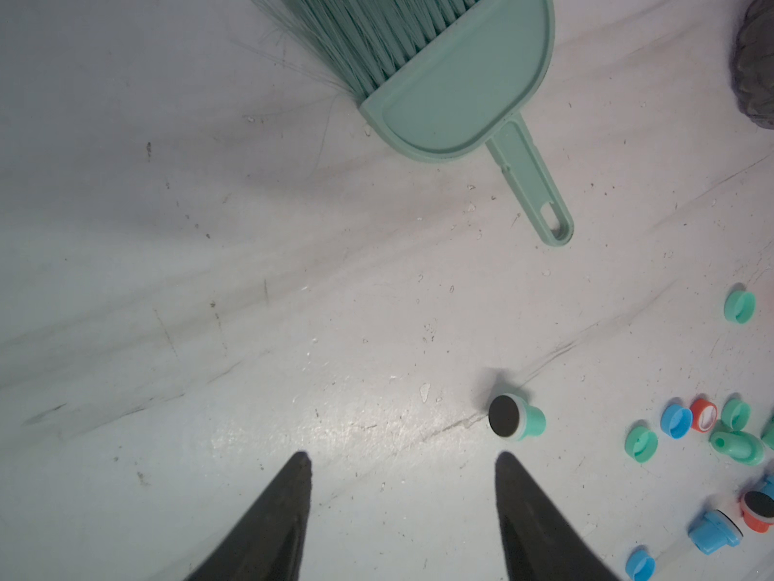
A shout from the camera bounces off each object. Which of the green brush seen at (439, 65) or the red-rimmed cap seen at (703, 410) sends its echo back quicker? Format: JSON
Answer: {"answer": "the green brush"}
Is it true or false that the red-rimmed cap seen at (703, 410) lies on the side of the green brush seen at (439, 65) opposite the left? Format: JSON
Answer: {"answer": "true"}
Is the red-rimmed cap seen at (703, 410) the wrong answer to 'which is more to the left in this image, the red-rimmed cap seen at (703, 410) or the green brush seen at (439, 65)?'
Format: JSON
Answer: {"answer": "yes"}
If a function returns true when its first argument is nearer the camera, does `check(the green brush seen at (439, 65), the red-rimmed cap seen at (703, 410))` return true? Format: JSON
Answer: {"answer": "yes"}
